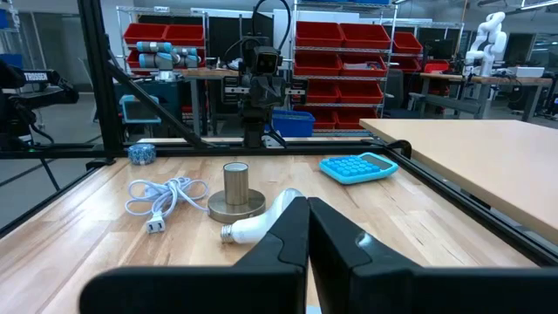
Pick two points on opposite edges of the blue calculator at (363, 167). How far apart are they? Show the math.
Actual size: about 16.0 cm
Edge pixels: (325, 173), (394, 163)
Apparent size = sqrt((394 - 325)^2 + (173 - 163)^2) = 70 px
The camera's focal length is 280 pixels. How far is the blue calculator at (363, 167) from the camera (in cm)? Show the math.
Depth = focal length * actual size / apparent size = 280 * 16.0 / 70 = 64.0 cm
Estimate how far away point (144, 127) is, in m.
2.43
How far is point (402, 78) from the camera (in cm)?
351.6
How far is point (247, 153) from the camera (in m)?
0.74
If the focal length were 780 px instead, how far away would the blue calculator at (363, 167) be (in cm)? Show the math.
Depth = focal length * actual size / apparent size = 780 * 16.0 / 70 = 178.3 cm
